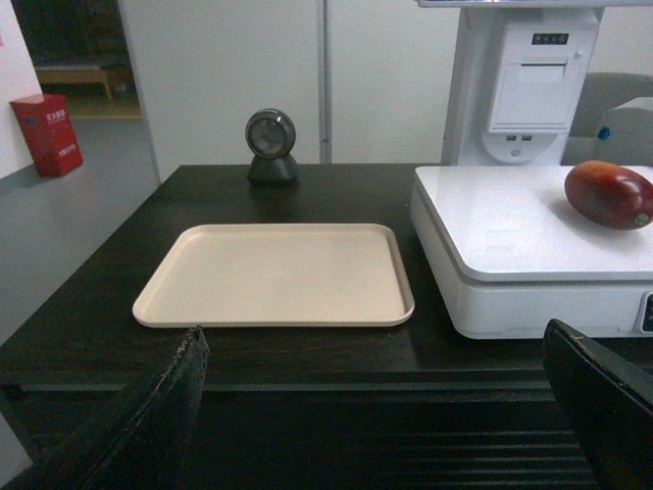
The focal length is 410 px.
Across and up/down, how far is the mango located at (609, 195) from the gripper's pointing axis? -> Right 25.9cm and down 8.5cm.
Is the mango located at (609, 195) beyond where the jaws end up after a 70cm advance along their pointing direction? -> No.
